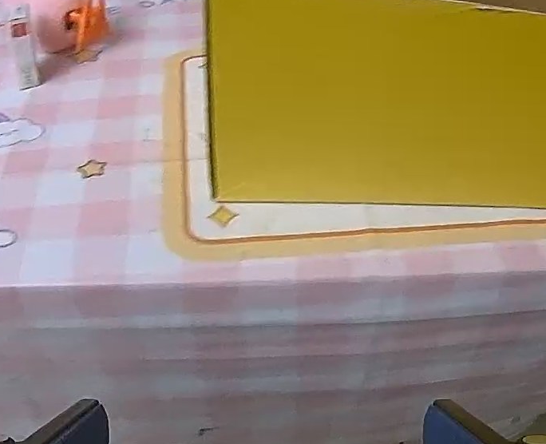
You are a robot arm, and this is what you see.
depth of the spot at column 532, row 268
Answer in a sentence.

The camera is separated from the spot at column 532, row 268 by 0.292m.

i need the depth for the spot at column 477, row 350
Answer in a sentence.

Seen from the camera, the spot at column 477, row 350 lies at a depth of 0.331m.

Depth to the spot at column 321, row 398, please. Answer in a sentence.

The image puts the spot at column 321, row 398 at a depth of 0.346m.

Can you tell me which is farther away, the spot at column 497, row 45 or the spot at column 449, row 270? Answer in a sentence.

Out of the spot at column 497, row 45 and the spot at column 449, row 270, the one further from the camera is the spot at column 449, row 270.

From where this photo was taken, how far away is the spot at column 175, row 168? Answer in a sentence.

Along the camera's viewing axis, the spot at column 175, row 168 is 0.335m out.

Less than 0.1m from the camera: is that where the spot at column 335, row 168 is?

no

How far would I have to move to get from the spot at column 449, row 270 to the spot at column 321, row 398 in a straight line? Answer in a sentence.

The distance of the spot at column 449, row 270 from the spot at column 321, row 398 is about 0.116m.

